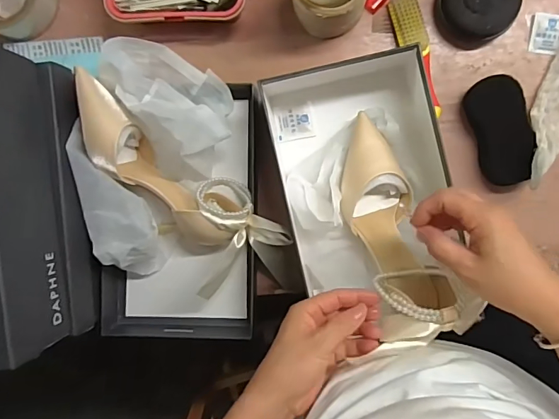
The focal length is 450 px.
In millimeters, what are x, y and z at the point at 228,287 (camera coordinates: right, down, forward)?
(-63, 97, 581)

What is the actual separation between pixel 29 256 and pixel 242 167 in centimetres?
24.7

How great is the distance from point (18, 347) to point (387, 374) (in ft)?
1.064

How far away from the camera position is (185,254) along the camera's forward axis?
1.908 feet

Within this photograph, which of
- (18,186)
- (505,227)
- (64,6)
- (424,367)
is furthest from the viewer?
(64,6)

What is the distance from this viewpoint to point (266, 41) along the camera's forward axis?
552mm

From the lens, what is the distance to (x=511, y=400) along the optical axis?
35.6cm

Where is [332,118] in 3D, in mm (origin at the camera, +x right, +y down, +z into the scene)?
(68, -116, 548)

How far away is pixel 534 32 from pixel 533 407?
0.421 meters

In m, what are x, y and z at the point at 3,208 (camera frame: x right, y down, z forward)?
(-0.248, -0.004, 0.417)

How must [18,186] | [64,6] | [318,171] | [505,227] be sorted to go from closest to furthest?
1. [505,227]
2. [18,186]
3. [318,171]
4. [64,6]

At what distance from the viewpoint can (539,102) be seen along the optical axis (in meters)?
0.517

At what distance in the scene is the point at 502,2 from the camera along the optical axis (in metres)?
0.493

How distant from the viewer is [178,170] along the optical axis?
554mm

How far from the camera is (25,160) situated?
1.477 feet

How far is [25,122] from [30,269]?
0.147 meters

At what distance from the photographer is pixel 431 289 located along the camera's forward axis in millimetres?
473

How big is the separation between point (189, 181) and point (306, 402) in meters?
0.285

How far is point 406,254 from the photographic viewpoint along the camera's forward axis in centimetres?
49.6

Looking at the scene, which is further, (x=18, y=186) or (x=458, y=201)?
(x=18, y=186)

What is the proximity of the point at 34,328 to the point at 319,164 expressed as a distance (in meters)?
0.337

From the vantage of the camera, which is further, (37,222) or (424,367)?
(37,222)

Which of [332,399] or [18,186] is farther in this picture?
[18,186]
